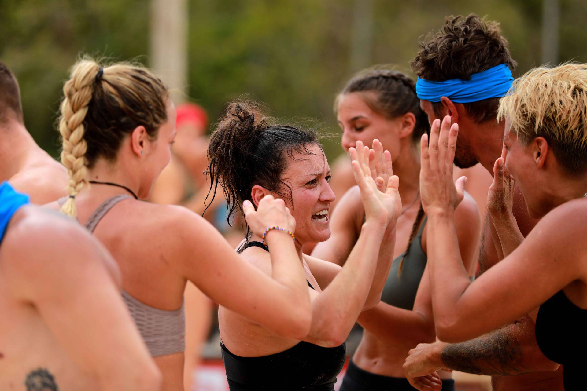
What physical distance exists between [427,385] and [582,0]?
35639 mm

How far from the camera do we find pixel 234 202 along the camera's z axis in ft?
17.5

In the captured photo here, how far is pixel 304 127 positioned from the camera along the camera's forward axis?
555cm

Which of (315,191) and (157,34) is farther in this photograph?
(157,34)

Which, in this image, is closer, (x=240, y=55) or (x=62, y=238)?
(x=62, y=238)

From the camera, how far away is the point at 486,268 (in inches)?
220

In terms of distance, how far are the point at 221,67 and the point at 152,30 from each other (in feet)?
75.8

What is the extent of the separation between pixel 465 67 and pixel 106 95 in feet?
7.08

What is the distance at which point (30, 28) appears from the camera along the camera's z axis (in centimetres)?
3303

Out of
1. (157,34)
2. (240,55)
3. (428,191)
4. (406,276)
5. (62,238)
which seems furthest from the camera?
(240,55)

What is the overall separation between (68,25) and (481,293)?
33.1 meters

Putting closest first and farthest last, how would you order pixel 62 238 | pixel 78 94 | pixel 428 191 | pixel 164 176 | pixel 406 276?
pixel 62 238
pixel 78 94
pixel 428 191
pixel 406 276
pixel 164 176

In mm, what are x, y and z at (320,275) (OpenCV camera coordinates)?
(127, 369, 5535)

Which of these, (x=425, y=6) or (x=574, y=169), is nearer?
(x=574, y=169)

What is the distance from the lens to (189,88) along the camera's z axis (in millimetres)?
43469

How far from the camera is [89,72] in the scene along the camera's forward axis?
3.92m

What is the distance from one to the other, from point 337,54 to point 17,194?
158 feet

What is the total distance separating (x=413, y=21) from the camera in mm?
50750

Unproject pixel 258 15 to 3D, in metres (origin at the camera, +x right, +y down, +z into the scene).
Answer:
(-1.45, -7.41, 49.16)

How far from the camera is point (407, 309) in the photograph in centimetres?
645

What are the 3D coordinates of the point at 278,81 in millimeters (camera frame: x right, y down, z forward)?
(-615, -4653, 48500)

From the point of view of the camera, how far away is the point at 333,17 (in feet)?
171

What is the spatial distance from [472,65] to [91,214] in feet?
7.67
